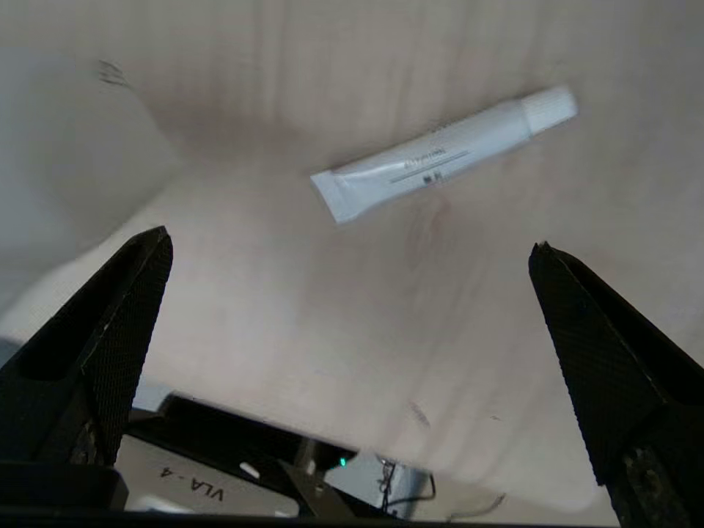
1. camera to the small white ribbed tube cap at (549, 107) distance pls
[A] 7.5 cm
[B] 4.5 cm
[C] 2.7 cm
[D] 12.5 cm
D
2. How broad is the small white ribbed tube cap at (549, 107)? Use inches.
0.5 in
